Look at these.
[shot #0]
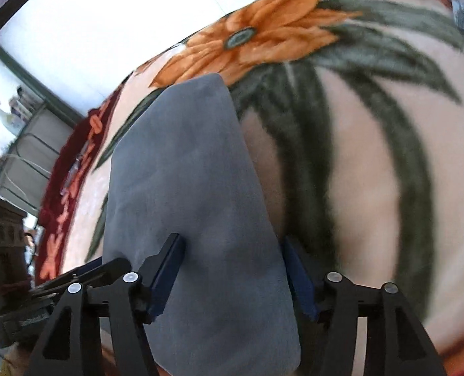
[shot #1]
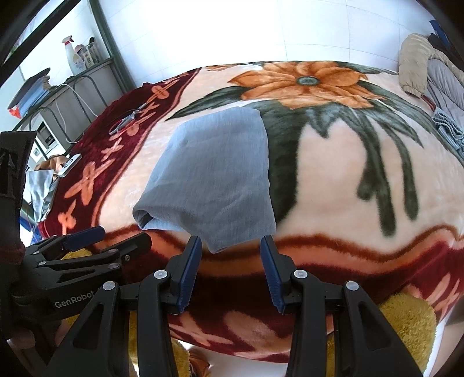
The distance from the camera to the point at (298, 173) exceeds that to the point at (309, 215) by 3.0 cm.
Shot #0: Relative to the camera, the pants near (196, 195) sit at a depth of 12.3 cm.
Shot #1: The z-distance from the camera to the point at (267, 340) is 15.8 cm.
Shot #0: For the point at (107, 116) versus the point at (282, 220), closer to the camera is the point at (282, 220).
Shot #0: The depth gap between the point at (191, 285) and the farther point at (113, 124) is 38.0 cm.
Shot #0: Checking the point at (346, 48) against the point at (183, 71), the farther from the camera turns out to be the point at (183, 71).
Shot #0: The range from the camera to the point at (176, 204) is 12.7 cm.
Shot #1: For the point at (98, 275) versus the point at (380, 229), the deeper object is the point at (380, 229).
